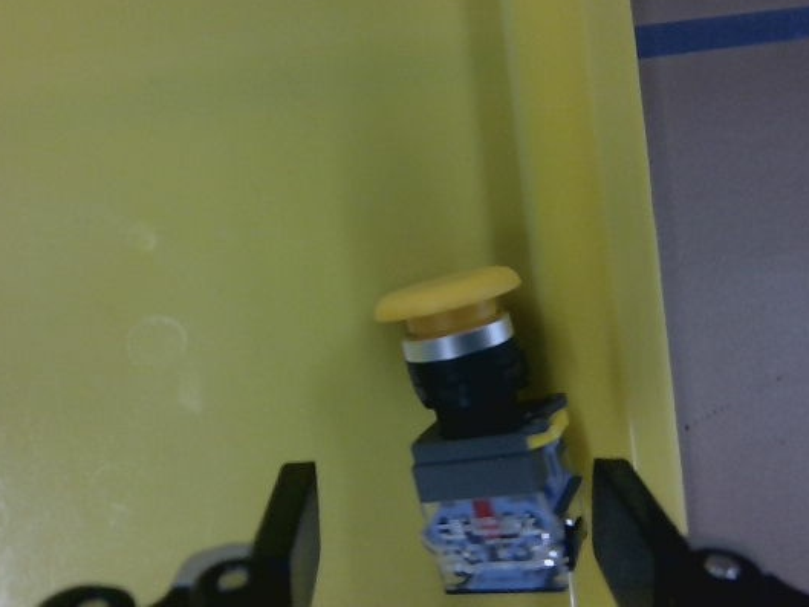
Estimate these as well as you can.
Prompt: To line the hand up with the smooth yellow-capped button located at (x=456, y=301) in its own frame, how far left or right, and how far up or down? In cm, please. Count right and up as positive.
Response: [0.2, 4.0]

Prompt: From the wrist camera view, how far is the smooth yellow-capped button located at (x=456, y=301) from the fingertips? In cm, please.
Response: 4.6

